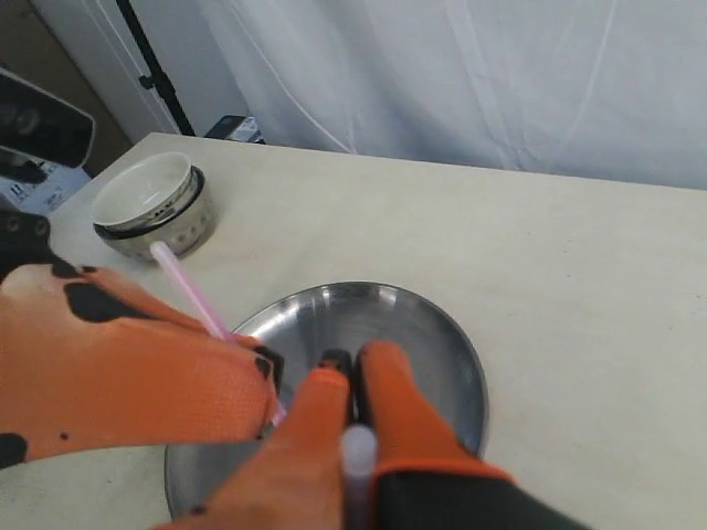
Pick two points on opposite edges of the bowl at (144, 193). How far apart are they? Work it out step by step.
Real span ≈ 12.3 cm
Edge pixels: (92, 220), (191, 170)
Apparent span = √((191 - 92)² + (220 - 170)²) = 111 px
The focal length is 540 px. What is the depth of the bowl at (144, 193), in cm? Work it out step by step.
Depth = focal length · real span / apparent span = 540 · 12.3 / 111 = 59.8 cm
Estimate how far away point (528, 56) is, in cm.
56.7
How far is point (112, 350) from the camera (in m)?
0.165
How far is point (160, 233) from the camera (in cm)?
60.2
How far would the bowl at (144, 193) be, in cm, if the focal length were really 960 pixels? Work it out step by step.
Depth = focal length · real span / apparent span = 960 · 12.3 / 111 = 106.4 cm
